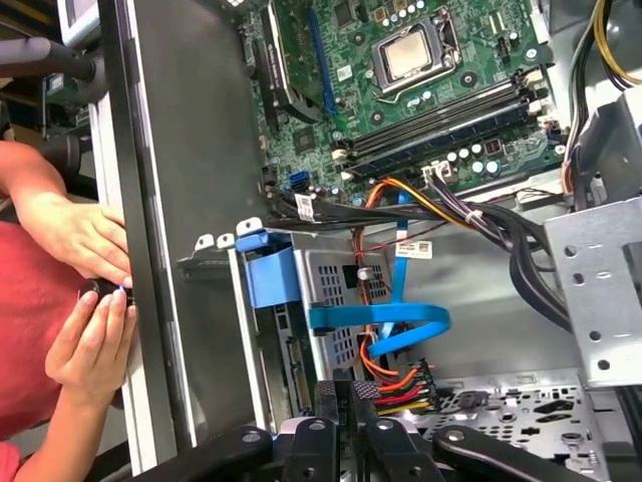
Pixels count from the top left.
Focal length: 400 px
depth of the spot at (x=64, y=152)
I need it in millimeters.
706 mm

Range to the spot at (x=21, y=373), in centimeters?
61.9 cm

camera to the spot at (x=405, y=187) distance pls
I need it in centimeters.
27.4 cm

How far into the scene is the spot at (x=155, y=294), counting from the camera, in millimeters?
231 mm

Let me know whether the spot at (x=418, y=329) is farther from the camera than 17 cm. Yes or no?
Yes

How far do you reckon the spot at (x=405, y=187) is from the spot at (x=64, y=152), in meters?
0.686 m

